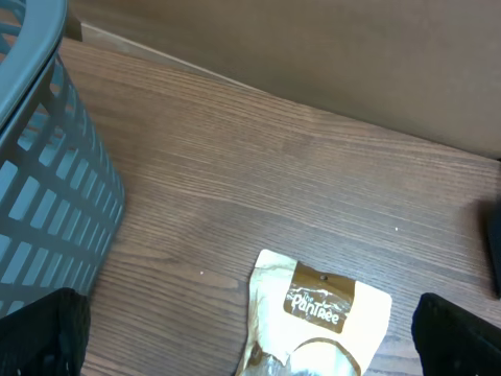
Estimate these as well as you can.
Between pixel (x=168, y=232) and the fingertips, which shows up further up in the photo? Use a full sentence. In the photo, pixel (x=168, y=232) appears further up.
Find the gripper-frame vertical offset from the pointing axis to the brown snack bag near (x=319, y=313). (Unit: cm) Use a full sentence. The up/down offset of the brown snack bag near (x=319, y=313) from the tool axis, in gripper coordinates, is 20.3 cm down.
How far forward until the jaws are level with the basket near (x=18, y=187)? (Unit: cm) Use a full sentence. The axial distance from the jaws to the basket near (x=18, y=187) is 9.7 cm.
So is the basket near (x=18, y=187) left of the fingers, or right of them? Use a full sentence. The side of the gripper that the basket near (x=18, y=187) is on is the left.
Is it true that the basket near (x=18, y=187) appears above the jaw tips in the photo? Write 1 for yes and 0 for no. 1.
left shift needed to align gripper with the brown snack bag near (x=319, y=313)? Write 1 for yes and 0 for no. 0
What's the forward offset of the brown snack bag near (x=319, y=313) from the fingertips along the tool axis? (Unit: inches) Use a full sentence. The fingertips would draw level with the brown snack bag near (x=319, y=313) after a forward move of 7.5 in.
